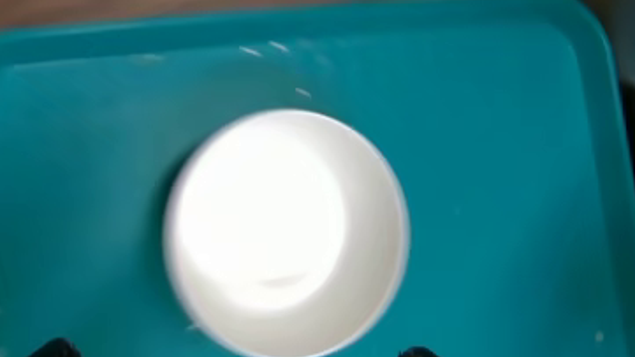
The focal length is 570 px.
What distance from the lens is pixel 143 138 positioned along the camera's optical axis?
11.62 inches

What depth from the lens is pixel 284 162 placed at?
12.33 inches

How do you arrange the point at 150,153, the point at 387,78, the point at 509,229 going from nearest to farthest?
the point at 150,153 < the point at 387,78 < the point at 509,229

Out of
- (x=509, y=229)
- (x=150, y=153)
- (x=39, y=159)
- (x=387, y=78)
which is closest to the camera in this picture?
(x=39, y=159)

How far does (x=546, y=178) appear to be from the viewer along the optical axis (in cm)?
39.4

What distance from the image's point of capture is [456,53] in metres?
0.37

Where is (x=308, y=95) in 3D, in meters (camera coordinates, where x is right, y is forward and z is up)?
(-0.006, 0.332, 0.048)

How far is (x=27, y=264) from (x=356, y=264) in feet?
0.57

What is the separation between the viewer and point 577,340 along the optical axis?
0.40 m

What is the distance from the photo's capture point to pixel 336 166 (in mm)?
313

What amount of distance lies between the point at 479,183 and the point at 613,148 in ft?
0.33

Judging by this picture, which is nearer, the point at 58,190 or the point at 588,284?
the point at 58,190

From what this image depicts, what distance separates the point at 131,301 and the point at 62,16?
0.506 ft

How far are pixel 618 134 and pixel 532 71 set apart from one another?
70mm

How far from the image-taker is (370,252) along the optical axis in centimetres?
31.9

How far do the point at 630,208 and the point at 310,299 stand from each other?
22.9cm

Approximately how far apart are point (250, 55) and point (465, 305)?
20.0 centimetres

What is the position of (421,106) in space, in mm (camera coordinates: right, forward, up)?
(62, 360, 44)

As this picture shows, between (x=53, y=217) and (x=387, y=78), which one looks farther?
(x=387, y=78)

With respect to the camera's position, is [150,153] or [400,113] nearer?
[150,153]

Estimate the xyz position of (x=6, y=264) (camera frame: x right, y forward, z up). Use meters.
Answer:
(-0.155, 0.267, -0.043)

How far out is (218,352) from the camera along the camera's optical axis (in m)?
0.31

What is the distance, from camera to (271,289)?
0.31m
